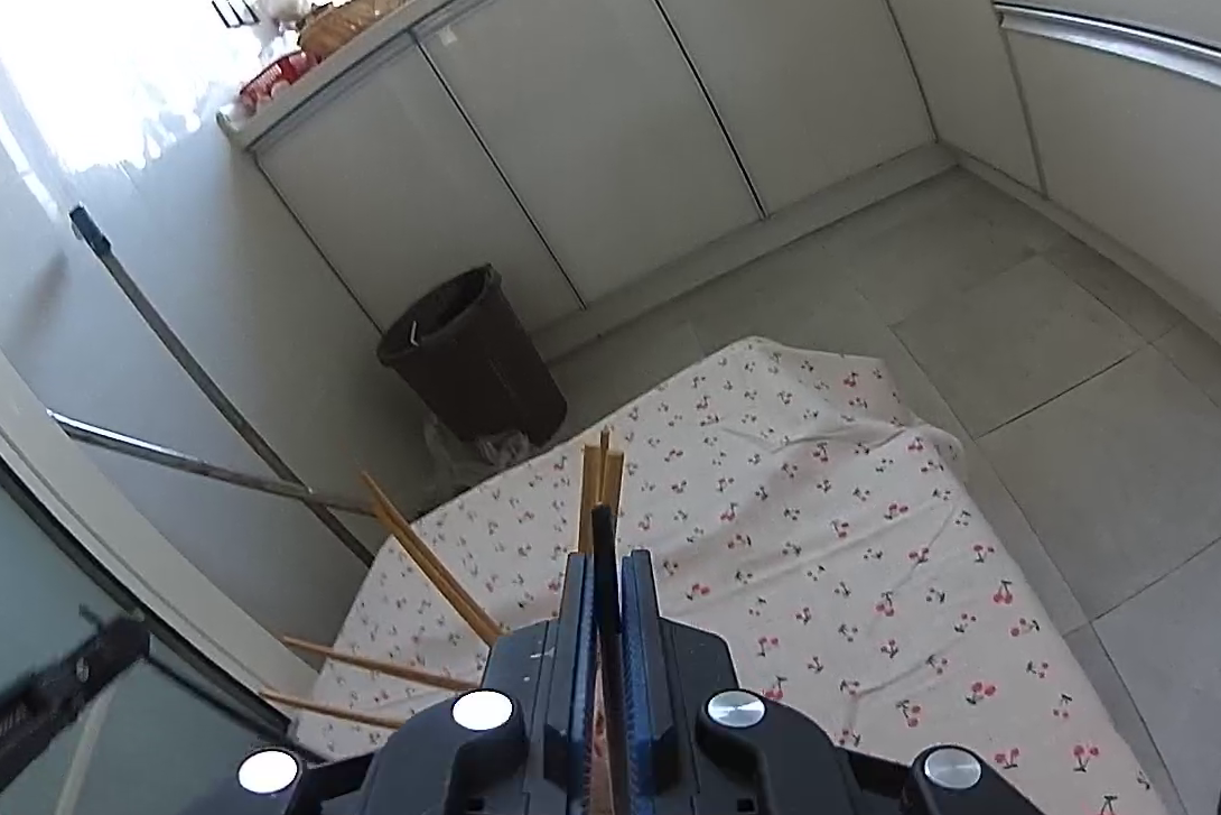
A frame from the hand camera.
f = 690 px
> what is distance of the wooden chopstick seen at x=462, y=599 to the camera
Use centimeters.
Approximately 38.0 cm.
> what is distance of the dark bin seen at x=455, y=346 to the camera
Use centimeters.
Approximately 111.3 cm.
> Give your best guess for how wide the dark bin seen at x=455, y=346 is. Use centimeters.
Approximately 21.9 cm.
